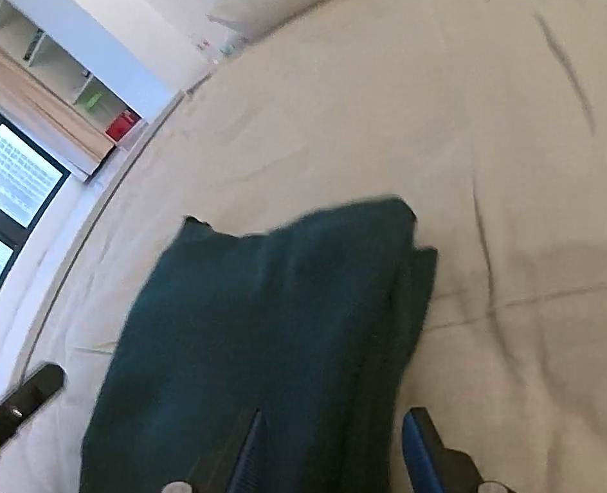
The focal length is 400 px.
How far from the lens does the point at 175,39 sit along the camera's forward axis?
186.2 centimetres

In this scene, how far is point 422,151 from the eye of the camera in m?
0.265

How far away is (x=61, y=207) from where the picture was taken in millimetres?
2047

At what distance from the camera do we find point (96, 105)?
2.040 metres

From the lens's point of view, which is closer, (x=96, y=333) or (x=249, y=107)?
(x=96, y=333)

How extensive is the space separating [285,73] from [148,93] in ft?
5.120

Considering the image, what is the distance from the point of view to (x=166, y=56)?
1812 mm

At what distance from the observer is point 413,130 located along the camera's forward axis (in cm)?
28.8

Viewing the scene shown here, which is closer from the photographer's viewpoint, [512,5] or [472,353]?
[472,353]

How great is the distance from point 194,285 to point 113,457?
0.130m

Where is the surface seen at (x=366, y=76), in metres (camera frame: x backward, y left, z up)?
(-0.413, -0.067, 0.193)

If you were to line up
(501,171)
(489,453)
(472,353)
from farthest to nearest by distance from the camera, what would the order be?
1. (501,171)
2. (472,353)
3. (489,453)

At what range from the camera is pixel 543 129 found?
208mm

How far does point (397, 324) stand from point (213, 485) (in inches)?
4.40

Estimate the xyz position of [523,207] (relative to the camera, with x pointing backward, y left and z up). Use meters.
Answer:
(-0.183, -0.113, 0.024)

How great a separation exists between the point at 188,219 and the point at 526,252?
1.022 ft

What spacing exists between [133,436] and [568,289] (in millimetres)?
248

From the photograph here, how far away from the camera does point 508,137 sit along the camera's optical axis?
8.72 inches

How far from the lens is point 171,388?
21.2cm

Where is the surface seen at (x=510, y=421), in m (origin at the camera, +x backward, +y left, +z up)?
(-0.125, -0.079, -0.064)

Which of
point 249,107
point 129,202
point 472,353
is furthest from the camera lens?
point 129,202

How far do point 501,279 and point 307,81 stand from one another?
1.436 feet

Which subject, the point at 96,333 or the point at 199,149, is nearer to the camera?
the point at 96,333
